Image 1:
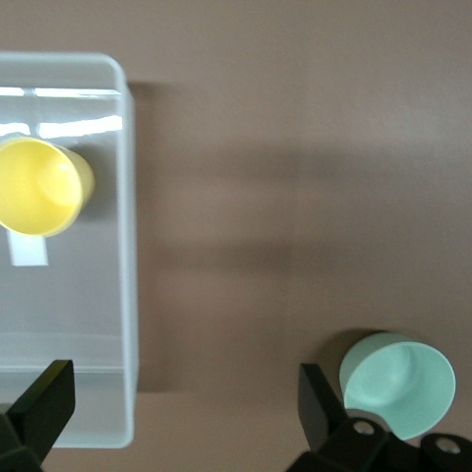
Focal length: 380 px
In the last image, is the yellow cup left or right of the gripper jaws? left
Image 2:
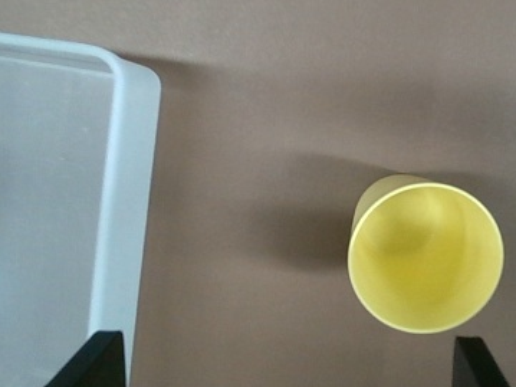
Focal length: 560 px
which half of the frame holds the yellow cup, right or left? right
